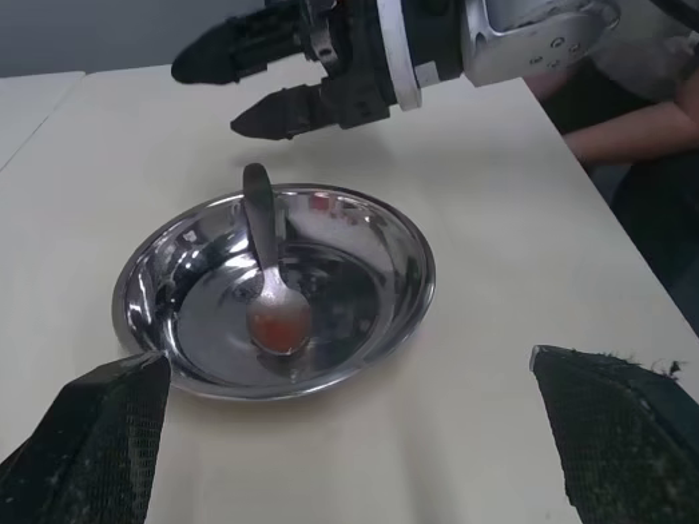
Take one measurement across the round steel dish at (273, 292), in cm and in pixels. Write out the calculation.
True size: about 13.5 cm
Edges: (114, 325), (432, 261)
Size in pixels = sqrt((432 - 114)^2 + (325 - 261)^2) = 324 px
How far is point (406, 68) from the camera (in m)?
0.235
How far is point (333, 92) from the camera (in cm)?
25.2
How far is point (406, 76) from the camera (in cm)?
23.7
